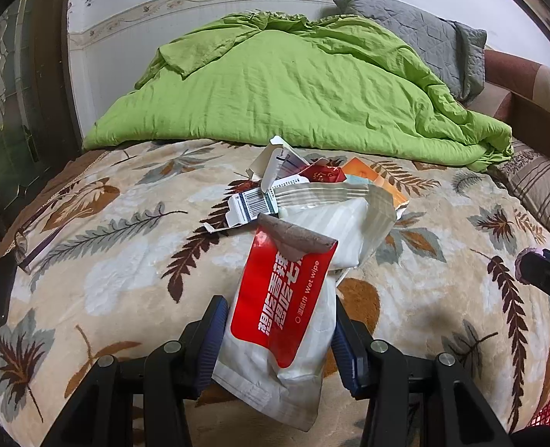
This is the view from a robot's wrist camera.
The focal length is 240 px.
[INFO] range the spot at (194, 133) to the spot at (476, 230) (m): 0.586
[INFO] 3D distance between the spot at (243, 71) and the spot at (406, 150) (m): 0.433
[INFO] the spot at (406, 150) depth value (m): 0.475
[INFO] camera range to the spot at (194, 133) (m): 0.489
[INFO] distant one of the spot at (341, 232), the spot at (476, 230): spot at (476, 230)
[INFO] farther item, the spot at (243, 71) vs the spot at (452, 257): spot at (243, 71)
